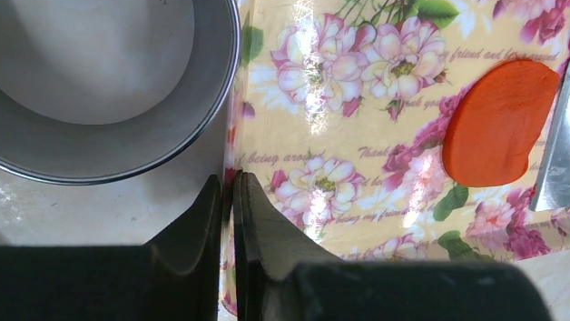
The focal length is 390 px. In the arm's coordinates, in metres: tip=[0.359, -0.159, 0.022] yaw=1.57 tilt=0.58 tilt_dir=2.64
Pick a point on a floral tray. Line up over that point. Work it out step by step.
Floral tray: pixel (391, 0)
Where the gripper would land: (233, 182)
Error right in the picture ≈ 0.059 m
Error up in the picture ≈ 0.066 m
Picture right, in the arm's axes = (cos(yaw), sin(yaw)) = (cos(1.57), sin(1.57)) = (0.001, 1.000)
Picture up, in the arm's axes = (-sin(yaw), cos(yaw)) = (-1.000, 0.001)
Move = error right × picture right + error up × picture up = 0.059 × (0.001, 1.000) + 0.066 × (-1.000, 0.001) = (-0.066, 0.059) m
Goal = tip + move = (0.359, -0.159) + (-0.066, 0.059) = (0.293, -0.100) m
Distance to move = √((-0.066)² + 0.059²) = 0.089 m
Lined up before the move (within 0.02 m)? 0.089 ≥ 0.02, so no
